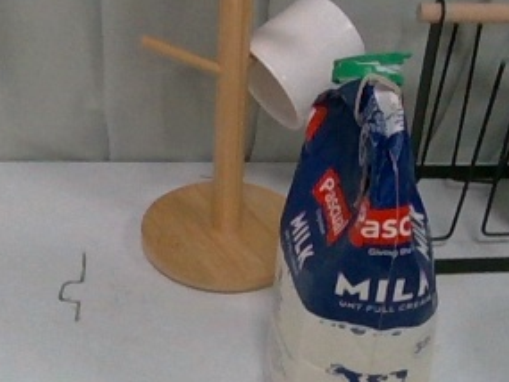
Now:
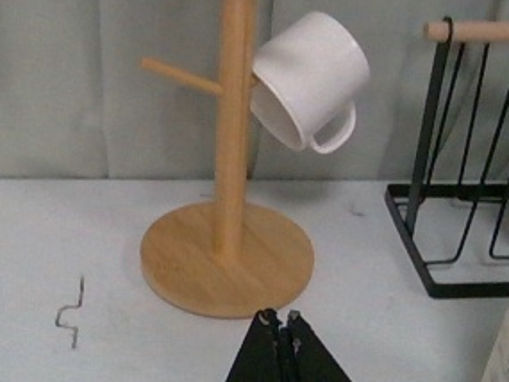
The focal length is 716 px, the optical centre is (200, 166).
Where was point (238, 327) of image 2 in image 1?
[237, 300]
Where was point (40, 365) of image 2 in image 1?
[44, 336]
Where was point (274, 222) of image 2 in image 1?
[271, 201]
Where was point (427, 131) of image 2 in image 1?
[421, 110]
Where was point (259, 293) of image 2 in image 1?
[258, 268]
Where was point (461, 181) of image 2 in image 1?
[454, 162]
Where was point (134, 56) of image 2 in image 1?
[135, 38]
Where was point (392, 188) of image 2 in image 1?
hidden
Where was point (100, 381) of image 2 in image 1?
[103, 351]
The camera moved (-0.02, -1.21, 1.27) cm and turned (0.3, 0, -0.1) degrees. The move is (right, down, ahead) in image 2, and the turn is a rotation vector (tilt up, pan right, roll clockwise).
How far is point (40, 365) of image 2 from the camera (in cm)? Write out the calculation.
Same point in image 1: (44, 336)
Lens distortion: small
Corrected for the turn = (44, 336) rotated by (-0.3, 0, 0.1) degrees = (44, 340)
Shift in y = 340 - 365 = -25 px
Pixels from centre = 340 - 166 = 174 px
Depth = (focal length * move down - pixels from centre * move ahead) / shift = (716 * (-1.21) - 174 * 1.27) / (-25) = (-866.36 - 220.98) / (-25) = -1087.34 / (-25) = 43.5 cm
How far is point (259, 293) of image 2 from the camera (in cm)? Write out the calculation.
Same point in image 1: (258, 268)
Lens distortion: small
Corrected for the turn = (258, 268) rotated by (-0.3, 0, 0.1) degrees = (258, 272)
Shift in y = 272 - 293 = -21 px
Pixels from centre = 272 - 166 = 106 px
Depth = (focal length * move down - pixels from centre * move ahead) / shift = (716 * (-1.21) - 106 * 1.27) / (-21) = (-866.36 - 134.62) / (-21) = -1000.98 / (-21) = 47.7 cm
